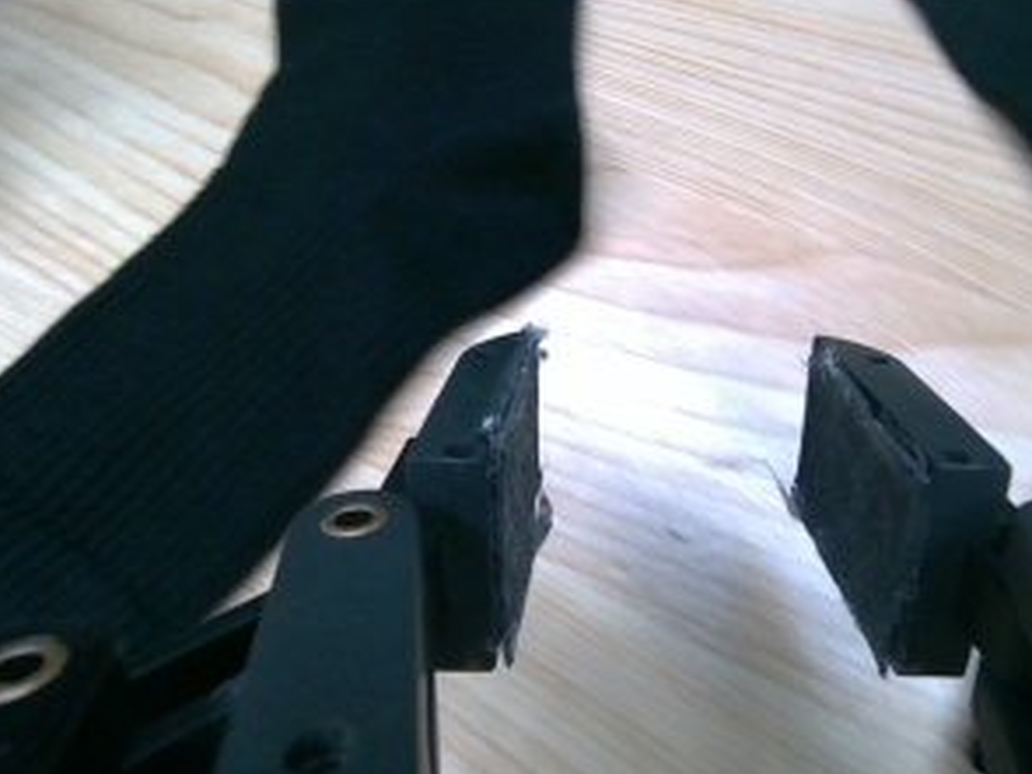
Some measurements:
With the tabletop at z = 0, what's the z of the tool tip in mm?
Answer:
25 millimetres.
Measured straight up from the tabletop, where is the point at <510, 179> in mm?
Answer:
0 millimetres.
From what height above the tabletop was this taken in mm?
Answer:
125 millimetres.
